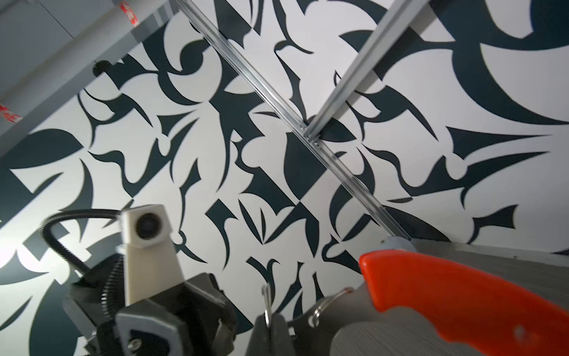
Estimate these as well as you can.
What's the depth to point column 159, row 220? ~7.9 in.
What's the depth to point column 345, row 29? ~16.0 in.
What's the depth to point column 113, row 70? ~26.4 in.
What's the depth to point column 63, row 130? ~24.5 in.
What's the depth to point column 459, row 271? ~3.6 in.
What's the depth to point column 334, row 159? ~28.7 in.
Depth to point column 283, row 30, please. ~20.2 in.
